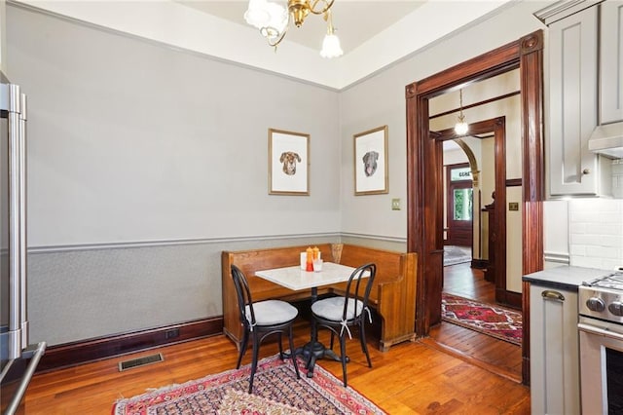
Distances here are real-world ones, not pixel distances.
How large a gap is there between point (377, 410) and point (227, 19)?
12.4ft

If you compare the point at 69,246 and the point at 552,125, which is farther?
the point at 69,246

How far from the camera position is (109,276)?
2752 millimetres

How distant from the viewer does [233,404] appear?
6.75 ft

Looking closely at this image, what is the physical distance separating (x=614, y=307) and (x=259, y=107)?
3.32m

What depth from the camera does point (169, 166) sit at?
3018 millimetres

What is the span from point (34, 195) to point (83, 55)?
1.26 meters

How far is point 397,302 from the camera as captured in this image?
291 cm

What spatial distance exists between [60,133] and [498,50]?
3645mm

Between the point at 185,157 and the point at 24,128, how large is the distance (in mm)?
2028

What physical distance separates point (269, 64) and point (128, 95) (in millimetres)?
1526

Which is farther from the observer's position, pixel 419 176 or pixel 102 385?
pixel 419 176

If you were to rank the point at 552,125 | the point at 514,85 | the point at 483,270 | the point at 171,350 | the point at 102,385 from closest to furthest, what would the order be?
the point at 552,125
the point at 102,385
the point at 171,350
the point at 514,85
the point at 483,270

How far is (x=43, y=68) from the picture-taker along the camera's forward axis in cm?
252

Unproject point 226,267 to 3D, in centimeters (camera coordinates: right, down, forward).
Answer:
(-88, 62, 317)

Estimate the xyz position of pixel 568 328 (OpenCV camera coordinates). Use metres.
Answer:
(1.37, 0.64, 1.63)

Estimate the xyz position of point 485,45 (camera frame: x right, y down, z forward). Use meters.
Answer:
(1.44, -1.35, 2.55)

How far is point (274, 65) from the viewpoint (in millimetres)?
3592

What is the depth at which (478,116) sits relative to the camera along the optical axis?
178 inches

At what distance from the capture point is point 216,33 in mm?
3234

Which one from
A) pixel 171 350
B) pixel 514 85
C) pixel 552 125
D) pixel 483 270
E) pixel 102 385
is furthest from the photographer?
pixel 483 270

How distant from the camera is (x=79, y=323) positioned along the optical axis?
8.61 ft
